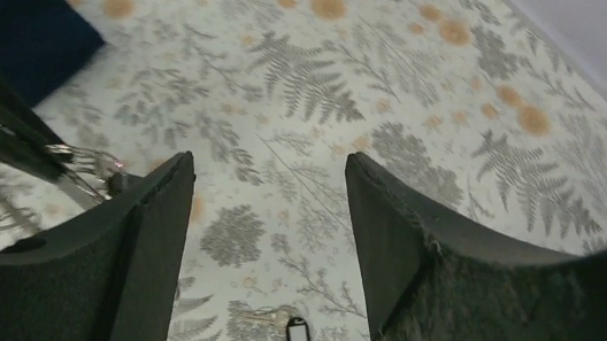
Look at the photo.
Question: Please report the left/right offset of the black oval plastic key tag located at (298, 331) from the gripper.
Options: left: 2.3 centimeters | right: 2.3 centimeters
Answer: right: 2.3 centimeters

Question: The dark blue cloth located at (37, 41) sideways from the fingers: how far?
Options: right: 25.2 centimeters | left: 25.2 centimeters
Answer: left: 25.2 centimeters

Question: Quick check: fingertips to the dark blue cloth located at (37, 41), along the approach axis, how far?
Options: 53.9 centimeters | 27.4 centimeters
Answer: 27.4 centimeters

